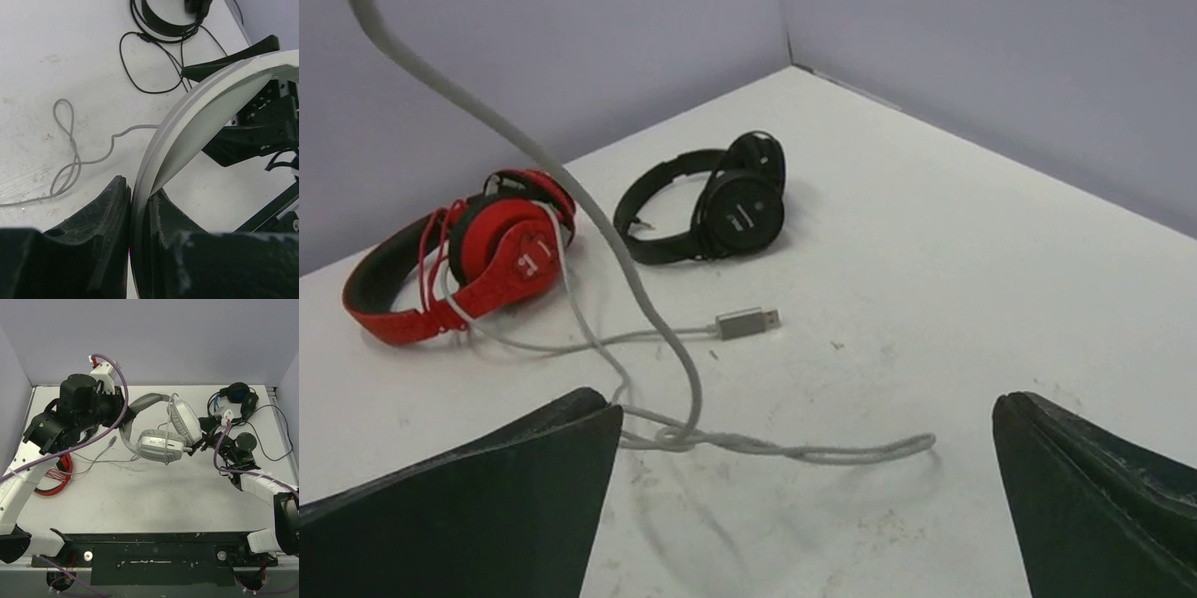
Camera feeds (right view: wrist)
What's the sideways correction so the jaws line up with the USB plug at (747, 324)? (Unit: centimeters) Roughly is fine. 5 left
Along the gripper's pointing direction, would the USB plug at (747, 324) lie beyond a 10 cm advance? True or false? true
